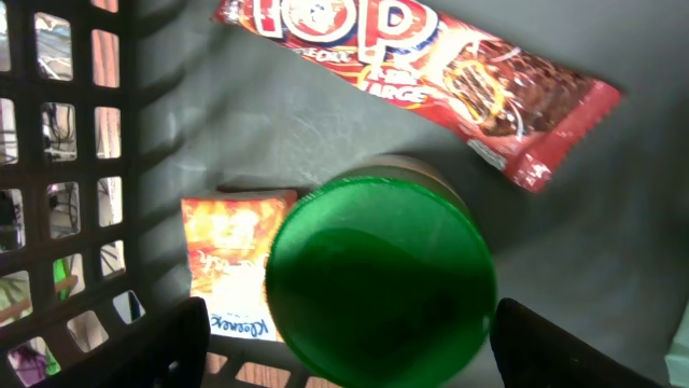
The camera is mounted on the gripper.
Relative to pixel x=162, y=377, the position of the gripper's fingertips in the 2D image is higher.
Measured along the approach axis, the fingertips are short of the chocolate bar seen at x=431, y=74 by 7.9 centimeters.
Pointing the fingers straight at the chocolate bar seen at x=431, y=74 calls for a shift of 3.5 centimeters right and 5.3 centimeters up.
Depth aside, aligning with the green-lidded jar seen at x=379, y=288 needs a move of 0.9 centimeters right and 1.1 centimeters up.
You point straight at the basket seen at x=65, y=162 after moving 12.4 centimeters left and 1.7 centimeters up.
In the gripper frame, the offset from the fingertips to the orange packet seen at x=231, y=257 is 5.3 centimeters left, 2.6 centimeters down and 6.3 centimeters forward.
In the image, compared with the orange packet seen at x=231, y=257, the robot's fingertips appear lower.
